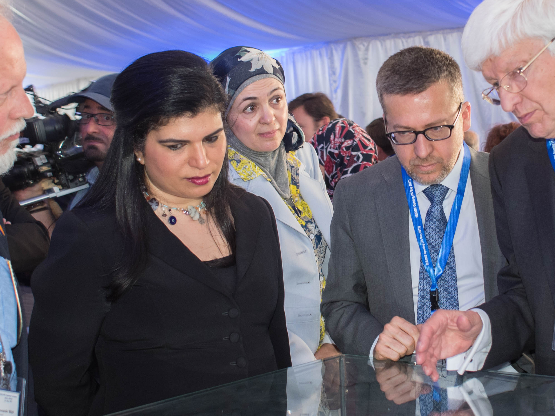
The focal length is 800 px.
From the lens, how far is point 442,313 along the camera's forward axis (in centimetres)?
162

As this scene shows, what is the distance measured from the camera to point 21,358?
178cm

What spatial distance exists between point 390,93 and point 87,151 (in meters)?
1.64

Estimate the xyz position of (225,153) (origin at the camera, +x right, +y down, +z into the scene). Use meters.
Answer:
(-0.12, -0.14, 2.04)

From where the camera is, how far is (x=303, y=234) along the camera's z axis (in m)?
2.53

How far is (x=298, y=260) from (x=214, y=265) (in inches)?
21.3

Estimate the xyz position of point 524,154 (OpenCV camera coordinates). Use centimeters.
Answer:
(57, -12, 180)

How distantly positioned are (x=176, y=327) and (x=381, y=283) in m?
0.61

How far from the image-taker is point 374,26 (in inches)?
368

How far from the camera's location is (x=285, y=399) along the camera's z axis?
1434 mm

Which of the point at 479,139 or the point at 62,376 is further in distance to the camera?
the point at 479,139

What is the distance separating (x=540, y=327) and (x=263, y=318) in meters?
0.67

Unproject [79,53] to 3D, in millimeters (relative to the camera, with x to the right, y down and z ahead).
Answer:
(-2632, -2094, 11152)

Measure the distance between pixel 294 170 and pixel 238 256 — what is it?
0.85m

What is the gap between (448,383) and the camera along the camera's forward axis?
4.87ft

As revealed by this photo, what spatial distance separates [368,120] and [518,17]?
8463 millimetres

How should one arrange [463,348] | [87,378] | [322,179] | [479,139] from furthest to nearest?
1. [479,139]
2. [322,179]
3. [87,378]
4. [463,348]

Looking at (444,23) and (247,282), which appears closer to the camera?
(247,282)

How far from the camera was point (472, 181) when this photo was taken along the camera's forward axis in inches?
87.9

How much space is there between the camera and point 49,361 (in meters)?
1.87

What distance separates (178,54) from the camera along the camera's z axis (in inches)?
77.3

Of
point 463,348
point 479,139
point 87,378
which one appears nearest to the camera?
point 463,348
